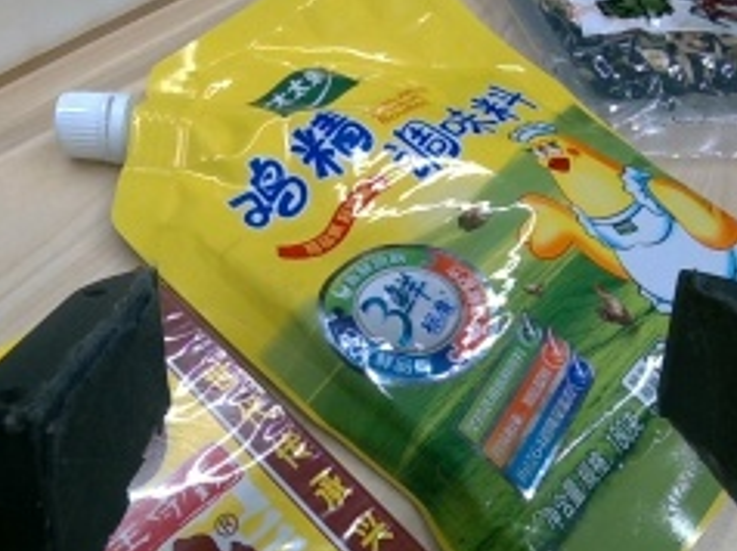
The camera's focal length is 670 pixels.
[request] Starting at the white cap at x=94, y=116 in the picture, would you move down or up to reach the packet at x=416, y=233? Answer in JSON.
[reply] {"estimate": "down"}
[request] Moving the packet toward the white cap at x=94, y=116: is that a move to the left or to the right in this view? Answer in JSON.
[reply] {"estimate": "left"}
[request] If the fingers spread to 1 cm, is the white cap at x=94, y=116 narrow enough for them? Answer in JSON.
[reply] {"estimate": false}
